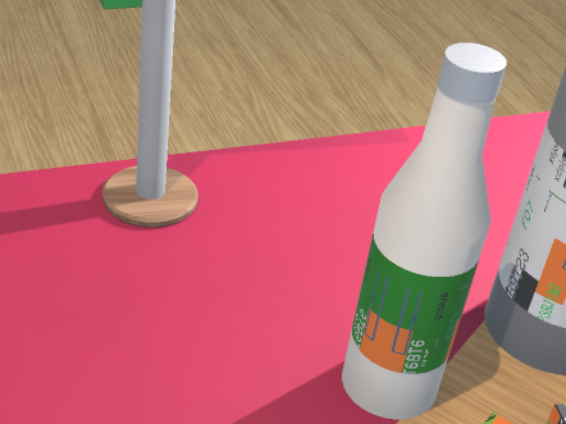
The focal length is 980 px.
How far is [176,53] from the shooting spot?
284.4 centimetres

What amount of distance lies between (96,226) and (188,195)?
0.075 meters

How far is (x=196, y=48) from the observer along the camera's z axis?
2.883 m

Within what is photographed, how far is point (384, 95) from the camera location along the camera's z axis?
9.132ft

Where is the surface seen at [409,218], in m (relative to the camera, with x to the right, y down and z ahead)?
(0.066, 0.003, 0.516)

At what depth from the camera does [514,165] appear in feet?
2.758

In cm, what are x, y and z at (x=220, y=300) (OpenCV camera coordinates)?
(-4.2, 6.0, 66.3)

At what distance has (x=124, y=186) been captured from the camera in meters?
0.740

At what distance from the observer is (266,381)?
610 mm

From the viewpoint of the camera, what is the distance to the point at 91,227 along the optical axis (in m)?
0.709

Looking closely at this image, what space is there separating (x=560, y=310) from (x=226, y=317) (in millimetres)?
213

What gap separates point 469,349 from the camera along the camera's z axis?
0.654 metres

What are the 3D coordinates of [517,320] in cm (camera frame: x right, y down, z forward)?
(15.1, 7.0, 63.9)

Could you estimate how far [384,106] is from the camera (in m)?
2.732
